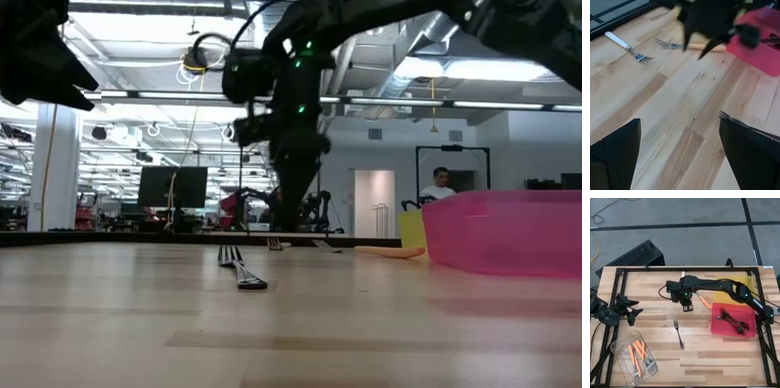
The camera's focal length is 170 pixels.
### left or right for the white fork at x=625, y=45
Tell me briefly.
Left for the white fork at x=625, y=45.

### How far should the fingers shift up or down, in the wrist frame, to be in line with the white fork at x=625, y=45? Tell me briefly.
Go 3.0 cm up.

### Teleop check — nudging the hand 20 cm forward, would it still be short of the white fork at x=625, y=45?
yes

